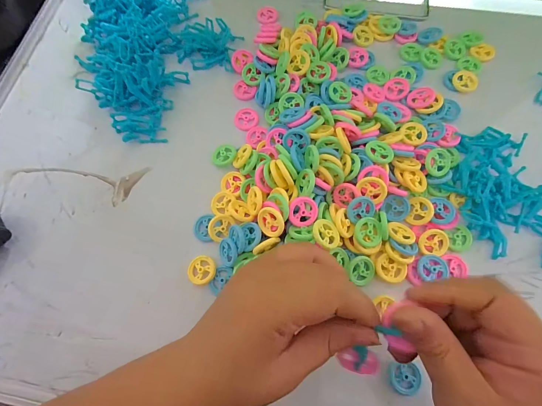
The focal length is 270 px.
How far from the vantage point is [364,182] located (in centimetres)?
27.7

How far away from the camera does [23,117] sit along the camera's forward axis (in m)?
0.354

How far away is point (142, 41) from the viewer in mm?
348

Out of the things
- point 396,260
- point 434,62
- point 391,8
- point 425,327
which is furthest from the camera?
point 391,8

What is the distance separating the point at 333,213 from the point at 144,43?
1.047 feet

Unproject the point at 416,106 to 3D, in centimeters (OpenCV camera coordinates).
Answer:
(17.6, -11.7, 33.0)

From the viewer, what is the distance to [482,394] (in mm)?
131

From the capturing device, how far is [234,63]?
0.364 m

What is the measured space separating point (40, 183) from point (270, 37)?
337 mm

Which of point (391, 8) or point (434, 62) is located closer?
point (434, 62)

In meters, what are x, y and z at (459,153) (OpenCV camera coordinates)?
(0.217, -0.057, 0.316)

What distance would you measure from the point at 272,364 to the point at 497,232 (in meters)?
0.270

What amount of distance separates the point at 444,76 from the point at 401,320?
33.8 cm

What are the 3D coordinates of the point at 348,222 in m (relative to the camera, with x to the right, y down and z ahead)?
(0.078, 0.019, 0.274)

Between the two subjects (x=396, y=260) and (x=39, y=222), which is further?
(x=39, y=222)

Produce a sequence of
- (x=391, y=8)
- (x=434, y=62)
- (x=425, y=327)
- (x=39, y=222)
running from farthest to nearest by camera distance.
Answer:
(x=391, y=8) → (x=434, y=62) → (x=39, y=222) → (x=425, y=327)

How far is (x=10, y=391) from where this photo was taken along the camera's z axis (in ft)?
0.829

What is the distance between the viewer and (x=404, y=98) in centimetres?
33.9

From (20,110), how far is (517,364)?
1.765 ft

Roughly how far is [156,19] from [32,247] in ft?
1.068

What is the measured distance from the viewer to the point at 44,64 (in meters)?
0.385

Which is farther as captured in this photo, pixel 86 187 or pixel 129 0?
pixel 129 0

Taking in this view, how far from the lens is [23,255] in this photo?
0.980 ft
